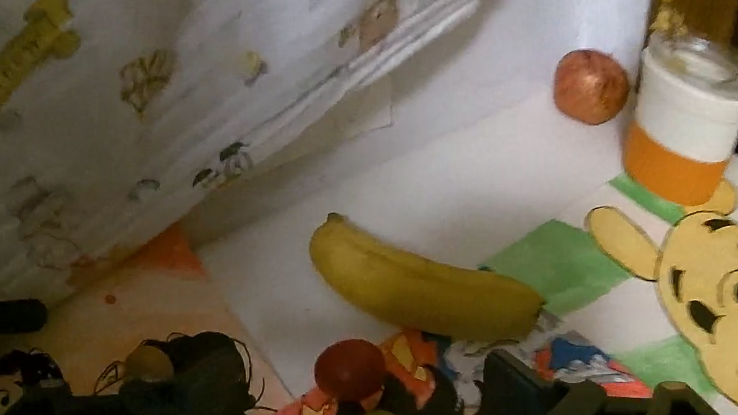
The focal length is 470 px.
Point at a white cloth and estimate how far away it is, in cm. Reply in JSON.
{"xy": [104, 14], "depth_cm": 15.7}
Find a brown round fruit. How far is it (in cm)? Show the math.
Location: (349, 370)
Edge pixels: (314, 370), (386, 370)
Size in the image = 386 - 314 = 72 px
Real size ≈ 3.2 cm
Depth = focal length * real size / size in the image = 470 * 3.2 / 72 = 20.9 cm
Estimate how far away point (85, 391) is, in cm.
21.9
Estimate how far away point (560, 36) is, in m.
0.365
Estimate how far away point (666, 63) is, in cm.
23.6
